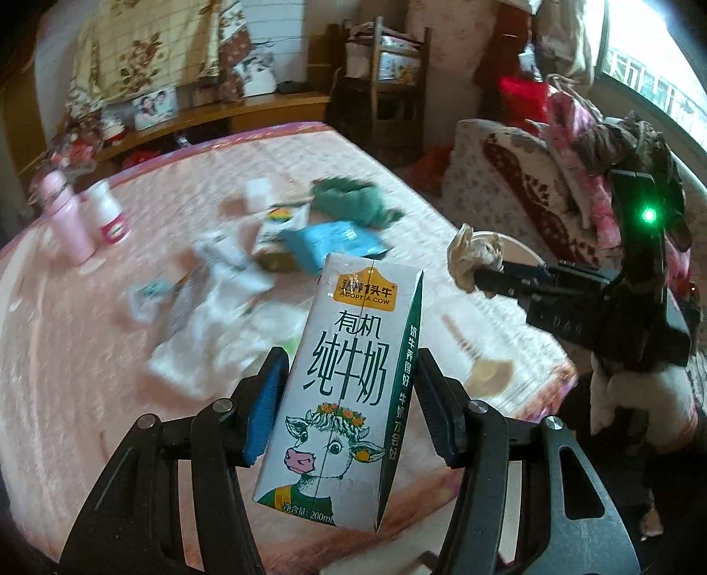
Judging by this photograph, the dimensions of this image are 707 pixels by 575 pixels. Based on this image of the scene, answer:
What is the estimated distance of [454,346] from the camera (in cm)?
26.0

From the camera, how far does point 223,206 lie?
393 mm

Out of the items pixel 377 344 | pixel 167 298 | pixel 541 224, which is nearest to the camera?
pixel 377 344

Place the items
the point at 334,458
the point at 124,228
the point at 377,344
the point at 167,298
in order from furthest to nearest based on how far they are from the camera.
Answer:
the point at 124,228
the point at 167,298
the point at 377,344
the point at 334,458

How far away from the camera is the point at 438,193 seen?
4.191 ft

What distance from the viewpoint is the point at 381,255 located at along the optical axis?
0.326m

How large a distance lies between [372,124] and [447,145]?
1.509ft

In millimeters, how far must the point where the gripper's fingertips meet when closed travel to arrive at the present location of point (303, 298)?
165

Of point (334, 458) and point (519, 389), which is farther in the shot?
point (519, 389)

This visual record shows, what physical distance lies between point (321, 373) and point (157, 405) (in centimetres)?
20.9

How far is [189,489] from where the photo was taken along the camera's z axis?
0.149 metres

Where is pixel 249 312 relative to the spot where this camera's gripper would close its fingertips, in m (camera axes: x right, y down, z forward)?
(-0.085, -0.015, 0.091)

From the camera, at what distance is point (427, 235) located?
14.79 inches

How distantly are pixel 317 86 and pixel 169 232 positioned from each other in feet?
5.265

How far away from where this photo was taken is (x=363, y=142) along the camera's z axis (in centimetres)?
138.4

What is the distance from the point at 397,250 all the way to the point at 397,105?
1430mm

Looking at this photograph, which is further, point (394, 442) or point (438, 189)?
point (438, 189)

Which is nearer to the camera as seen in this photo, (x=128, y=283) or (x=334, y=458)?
(x=334, y=458)

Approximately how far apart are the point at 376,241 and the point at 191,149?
602 millimetres

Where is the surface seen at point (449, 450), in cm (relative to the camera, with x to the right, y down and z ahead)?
(2.8, 4.6, 6.4)

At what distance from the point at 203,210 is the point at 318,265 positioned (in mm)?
272

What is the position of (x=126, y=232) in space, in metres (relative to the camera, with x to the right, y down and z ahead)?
(-0.369, -0.092, 0.329)

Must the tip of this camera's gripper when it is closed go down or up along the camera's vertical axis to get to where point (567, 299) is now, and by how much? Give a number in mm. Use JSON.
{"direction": "up", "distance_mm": 28}

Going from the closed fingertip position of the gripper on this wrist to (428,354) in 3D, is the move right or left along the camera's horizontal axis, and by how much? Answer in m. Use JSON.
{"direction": "right", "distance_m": 0.033}

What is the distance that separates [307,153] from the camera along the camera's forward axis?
54.0cm

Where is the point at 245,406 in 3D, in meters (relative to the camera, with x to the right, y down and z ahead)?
(-0.033, 0.036, 0.074)

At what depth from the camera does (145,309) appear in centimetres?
23.8
